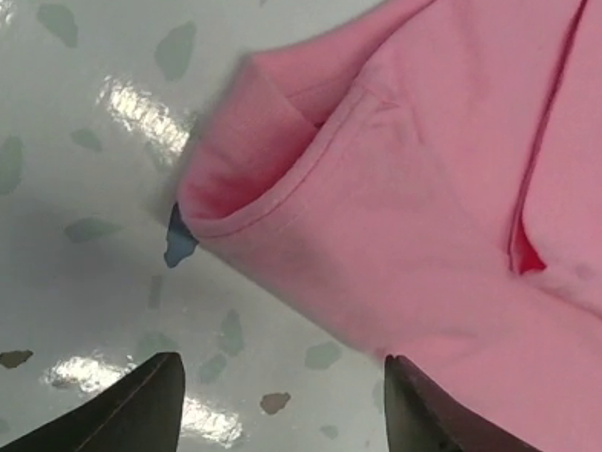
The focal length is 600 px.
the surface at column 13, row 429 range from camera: 6.7 inches
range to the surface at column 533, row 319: 10.1 inches
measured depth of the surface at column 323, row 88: 7.6 inches
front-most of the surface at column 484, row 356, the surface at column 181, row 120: The surface at column 181, row 120
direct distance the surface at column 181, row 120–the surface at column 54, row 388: 3.4 inches
